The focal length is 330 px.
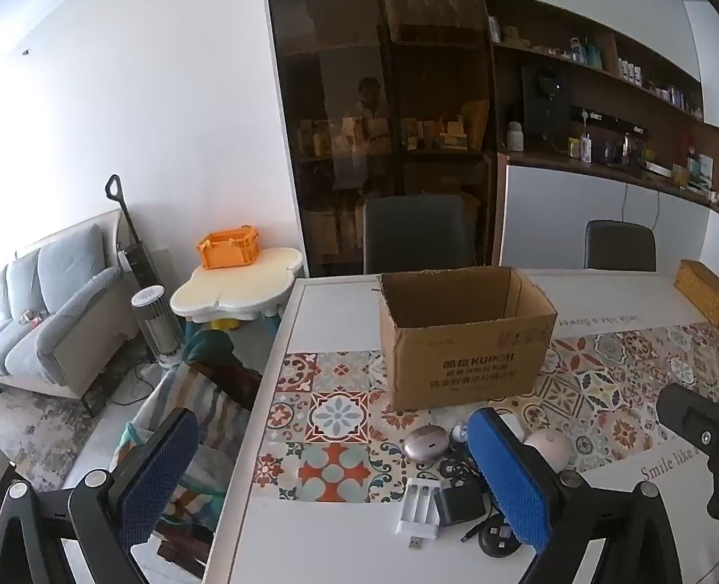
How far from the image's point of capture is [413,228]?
3.575ft

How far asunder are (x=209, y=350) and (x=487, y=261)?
50.68 inches

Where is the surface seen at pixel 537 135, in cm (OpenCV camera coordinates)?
(89.3, -79.1, 131.9)

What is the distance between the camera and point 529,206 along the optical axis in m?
1.17

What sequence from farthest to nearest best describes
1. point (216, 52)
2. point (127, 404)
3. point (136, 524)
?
point (127, 404), point (216, 52), point (136, 524)

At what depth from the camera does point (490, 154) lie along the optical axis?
1.20m

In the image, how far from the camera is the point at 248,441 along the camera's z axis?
0.42 metres

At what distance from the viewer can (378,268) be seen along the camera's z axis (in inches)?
43.53

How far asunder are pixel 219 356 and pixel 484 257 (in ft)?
4.23

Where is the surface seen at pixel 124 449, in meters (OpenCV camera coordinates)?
(-0.309, 0.205, 0.311)

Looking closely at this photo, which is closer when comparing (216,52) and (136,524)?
(136,524)

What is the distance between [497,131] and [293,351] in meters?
1.17

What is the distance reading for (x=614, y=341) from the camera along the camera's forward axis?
0.54 metres

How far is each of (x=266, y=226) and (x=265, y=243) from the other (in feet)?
0.34

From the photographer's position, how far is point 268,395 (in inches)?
19.60

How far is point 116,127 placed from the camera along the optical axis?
135.9 cm

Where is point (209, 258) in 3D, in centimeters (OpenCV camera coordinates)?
(-76.7, -18.4, 155.3)

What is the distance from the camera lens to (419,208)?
1.09 m

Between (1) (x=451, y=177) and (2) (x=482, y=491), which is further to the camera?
(1) (x=451, y=177)

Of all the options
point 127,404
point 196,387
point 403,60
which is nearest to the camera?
point 196,387

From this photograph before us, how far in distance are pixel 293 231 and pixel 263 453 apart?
1.45 meters

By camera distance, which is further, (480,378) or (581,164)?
(581,164)

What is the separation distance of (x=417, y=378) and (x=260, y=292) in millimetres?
1043
